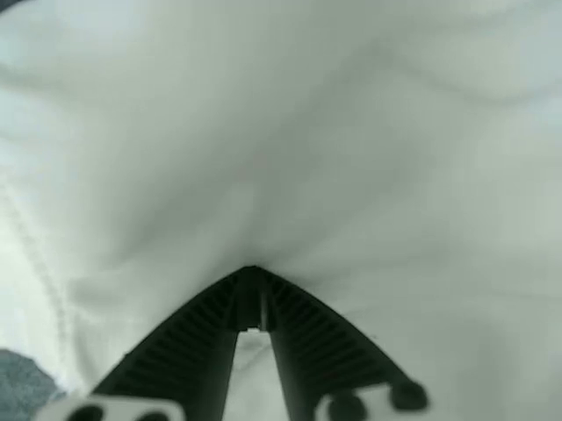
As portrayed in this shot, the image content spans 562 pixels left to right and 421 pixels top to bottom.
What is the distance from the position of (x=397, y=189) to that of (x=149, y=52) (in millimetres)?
93

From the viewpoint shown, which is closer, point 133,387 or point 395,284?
point 133,387

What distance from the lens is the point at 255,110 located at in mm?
132

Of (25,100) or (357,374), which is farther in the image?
(25,100)

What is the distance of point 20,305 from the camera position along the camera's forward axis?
15.0 centimetres

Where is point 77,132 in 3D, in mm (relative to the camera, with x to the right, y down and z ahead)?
(-68, -27, 134)

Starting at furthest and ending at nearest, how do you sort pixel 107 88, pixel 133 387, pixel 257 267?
pixel 257 267 > pixel 107 88 > pixel 133 387

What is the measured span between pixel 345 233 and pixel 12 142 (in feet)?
0.390

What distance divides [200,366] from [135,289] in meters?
0.057

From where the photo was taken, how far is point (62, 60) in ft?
0.418

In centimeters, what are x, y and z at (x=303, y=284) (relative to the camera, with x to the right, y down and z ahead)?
(0.9, 2.8, 15.3)

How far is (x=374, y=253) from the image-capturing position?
0.492ft

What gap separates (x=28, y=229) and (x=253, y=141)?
3.41 inches

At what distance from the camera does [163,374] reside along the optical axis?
0.337ft

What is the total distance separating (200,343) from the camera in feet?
0.375

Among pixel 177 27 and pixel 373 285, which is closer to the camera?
pixel 177 27

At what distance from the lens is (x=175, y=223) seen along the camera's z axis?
144mm

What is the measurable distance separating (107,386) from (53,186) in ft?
0.249

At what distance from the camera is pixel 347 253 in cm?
15.0

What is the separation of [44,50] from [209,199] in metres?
0.070

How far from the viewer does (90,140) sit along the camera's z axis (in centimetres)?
13.4

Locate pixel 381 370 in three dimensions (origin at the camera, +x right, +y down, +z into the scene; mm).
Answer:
(26, 41, 102)

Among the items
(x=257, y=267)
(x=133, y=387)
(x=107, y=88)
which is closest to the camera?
(x=133, y=387)
